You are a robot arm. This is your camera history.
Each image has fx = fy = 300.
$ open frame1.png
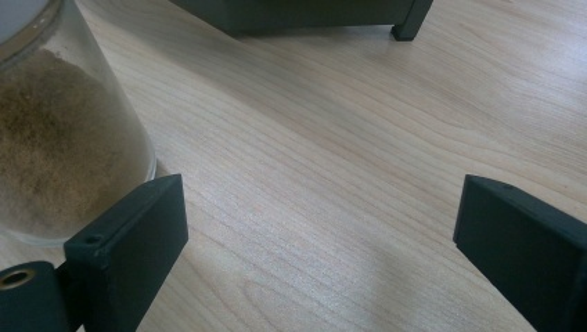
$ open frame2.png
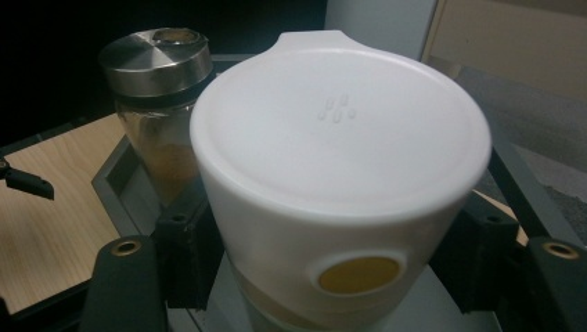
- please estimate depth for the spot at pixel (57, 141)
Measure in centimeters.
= 44.3
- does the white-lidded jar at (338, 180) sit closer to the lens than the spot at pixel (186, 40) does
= Yes
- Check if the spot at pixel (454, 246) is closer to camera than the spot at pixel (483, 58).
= Yes
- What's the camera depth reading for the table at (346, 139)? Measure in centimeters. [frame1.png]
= 11.2
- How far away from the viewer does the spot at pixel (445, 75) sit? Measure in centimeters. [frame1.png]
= 13.5
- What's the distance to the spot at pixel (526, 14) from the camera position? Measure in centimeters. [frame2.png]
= 108.0
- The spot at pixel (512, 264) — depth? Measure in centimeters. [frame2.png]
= 6.5
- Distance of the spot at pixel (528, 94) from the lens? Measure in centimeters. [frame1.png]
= 13.3
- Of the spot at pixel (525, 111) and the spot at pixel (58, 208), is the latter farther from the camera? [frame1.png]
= No
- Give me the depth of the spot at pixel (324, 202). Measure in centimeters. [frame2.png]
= 4.4
